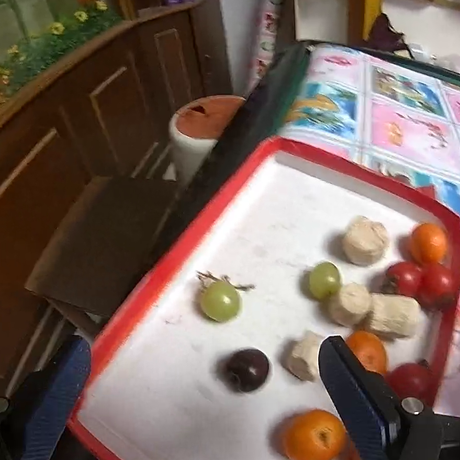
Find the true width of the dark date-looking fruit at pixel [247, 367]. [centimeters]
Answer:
About 2.7 cm, judging by the image.
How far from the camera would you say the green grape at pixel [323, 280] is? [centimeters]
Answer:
The green grape at pixel [323, 280] sits about 21.1 cm away.
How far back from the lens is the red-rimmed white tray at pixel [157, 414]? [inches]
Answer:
About 7.3 in from the camera.
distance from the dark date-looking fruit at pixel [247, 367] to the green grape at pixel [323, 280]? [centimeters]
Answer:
~8.1 cm
